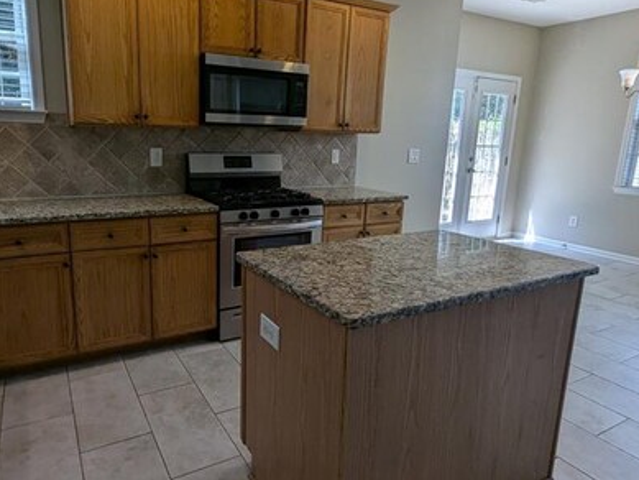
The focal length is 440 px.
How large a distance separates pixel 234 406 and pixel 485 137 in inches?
194

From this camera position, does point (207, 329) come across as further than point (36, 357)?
Yes

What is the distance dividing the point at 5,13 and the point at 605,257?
20.7ft

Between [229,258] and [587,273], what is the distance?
1.82 meters

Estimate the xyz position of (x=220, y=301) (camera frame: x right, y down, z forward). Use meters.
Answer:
(-0.64, 0.39, 2.78)

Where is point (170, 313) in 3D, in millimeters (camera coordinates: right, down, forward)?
(-922, 446, 2609)

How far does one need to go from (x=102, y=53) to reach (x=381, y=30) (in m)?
2.05

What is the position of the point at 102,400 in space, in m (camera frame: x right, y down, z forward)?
(-1.11, 0.82, 2.15)

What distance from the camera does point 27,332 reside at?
7.17ft

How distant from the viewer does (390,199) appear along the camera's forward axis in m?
3.41

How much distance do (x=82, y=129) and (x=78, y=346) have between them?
1.33m

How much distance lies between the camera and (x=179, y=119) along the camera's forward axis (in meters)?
2.66

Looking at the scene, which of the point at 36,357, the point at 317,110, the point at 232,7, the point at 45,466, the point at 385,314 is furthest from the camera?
the point at 317,110

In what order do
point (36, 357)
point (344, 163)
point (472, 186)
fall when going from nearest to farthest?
point (36, 357) < point (344, 163) < point (472, 186)

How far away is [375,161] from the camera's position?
4.00 m

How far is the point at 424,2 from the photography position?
3.90 metres

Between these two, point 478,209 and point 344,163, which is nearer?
point 344,163

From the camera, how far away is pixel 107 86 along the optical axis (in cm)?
238

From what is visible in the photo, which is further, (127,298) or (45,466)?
(127,298)

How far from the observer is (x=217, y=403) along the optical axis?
2.23m

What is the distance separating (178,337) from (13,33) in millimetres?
2068

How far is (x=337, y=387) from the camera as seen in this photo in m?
1.23

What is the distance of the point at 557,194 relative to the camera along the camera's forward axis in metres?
6.14
